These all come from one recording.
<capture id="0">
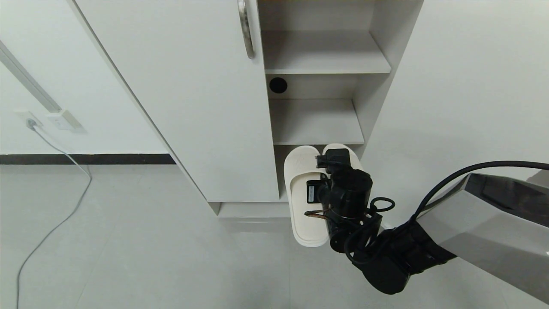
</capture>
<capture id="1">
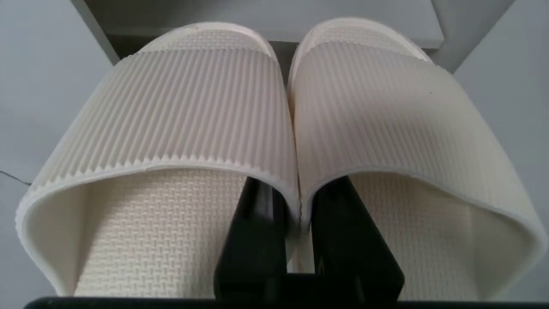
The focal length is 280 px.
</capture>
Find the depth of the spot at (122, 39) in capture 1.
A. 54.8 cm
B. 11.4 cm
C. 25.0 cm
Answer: C
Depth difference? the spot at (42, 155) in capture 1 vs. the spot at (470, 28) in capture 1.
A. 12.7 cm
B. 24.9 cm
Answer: A
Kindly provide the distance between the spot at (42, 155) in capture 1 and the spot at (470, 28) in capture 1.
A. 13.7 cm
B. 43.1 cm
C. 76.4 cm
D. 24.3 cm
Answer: B
